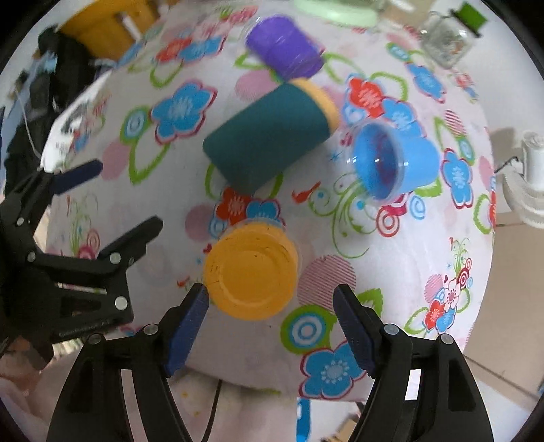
### What distance separates point (398, 295) from the camera?
(a) 58.5 centimeters
(b) 33.2 centimeters
(c) 10.7 centimeters
(d) 18.8 centimeters
d

### When you look at this photo, can you tell me which of the two, point (383, 330) or point (103, 225), is positioned farther away from the camera that took it?
(a) point (103, 225)
(b) point (383, 330)
a

### distance from camera to point (368, 290)?
(a) 8.6 centimeters
(b) 19.0 centimeters
(c) 3.9 centimeters
b

### please estimate depth for point (397, 278)
(a) 34.3 centimeters
(b) 5.8 centimeters
(c) 18.9 centimeters
(d) 10.4 centimeters
c

